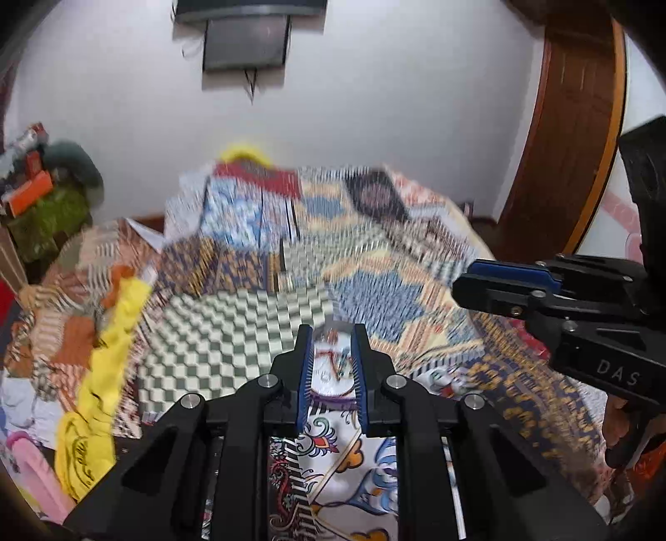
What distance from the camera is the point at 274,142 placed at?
3.992ft

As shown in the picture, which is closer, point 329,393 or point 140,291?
point 329,393

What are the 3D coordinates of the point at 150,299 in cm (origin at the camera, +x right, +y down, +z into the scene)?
(-31.8, 5.4, 35.9)

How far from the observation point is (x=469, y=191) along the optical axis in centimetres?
178.0

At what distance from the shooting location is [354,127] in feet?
4.160

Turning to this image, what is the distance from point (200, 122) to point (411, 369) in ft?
4.511

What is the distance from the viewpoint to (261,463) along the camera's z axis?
0.048 m

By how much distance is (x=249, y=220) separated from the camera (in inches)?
19.70

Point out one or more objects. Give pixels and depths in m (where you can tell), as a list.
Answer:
- round jewelry tray (333,395): 0.229 m
- yellow cloth (108,366)
- patchwork bedspread (374,266): 0.410 m
- wooden door (574,124)

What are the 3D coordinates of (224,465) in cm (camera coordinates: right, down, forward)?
(-2.7, 4.8, 4.4)

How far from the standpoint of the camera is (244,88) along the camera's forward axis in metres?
0.978

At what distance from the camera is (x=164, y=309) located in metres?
0.303

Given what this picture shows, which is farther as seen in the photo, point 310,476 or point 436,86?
point 436,86

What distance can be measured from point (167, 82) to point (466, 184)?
2.088 meters

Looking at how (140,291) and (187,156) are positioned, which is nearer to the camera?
(140,291)

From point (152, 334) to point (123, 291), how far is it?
0.213 m

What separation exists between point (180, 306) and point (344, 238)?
0.335 meters

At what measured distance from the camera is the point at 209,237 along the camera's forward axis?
416mm
